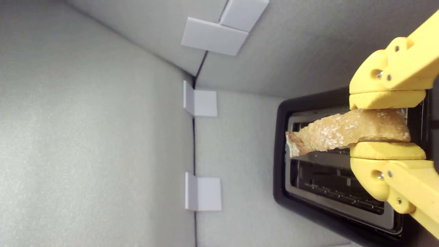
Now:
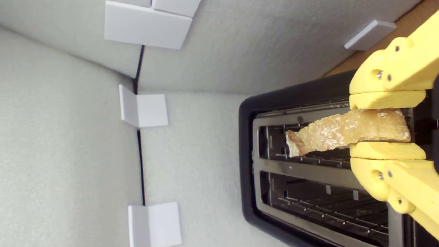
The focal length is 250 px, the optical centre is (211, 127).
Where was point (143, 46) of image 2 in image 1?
[207, 51]
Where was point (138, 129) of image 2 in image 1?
[193, 117]
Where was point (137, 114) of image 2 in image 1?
[193, 105]
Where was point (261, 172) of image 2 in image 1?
[292, 160]
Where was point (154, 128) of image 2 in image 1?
[206, 117]
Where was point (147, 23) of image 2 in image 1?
[214, 35]
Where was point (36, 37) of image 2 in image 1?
[133, 40]
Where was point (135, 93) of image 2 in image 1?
[193, 88]
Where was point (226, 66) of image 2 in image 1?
[270, 72]
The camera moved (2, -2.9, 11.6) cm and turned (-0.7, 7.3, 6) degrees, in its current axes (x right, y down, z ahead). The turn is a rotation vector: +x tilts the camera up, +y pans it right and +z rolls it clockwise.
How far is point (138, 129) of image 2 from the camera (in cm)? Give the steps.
In image 1: (193, 117)
Lens distortion: small
Corrected for the turn = (193, 117) rotated by (0.7, -7.3, -6) degrees = (159, 117)
Shift in x = 159 - 138 = 21 px
Pixels from centre = 159 - 211 = -52 px
Depth = (focal length * move right - pixels from centre * move ahead) / shift = (250 * 2 - (-52) * 11.6) / 21 = (500 - (-603.2)) / 21 = 1103.2 / 21 = 52.5 cm
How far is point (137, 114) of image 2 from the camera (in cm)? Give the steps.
In image 1: (193, 105)
Lens distortion: small
Corrected for the turn = (193, 105) rotated by (0.7, -7.3, -6) degrees = (158, 105)
Shift in x = 158 - 137 = 21 px
Pixels from centre = 158 - 211 = -53 px
Depth = (focal length * move right - pixels from centre * move ahead) / shift = (250 * 2 - (-53) * 11.6) / 21 = (500 - (-614.8)) / 21 = 1114.8 / 21 = 53.1 cm
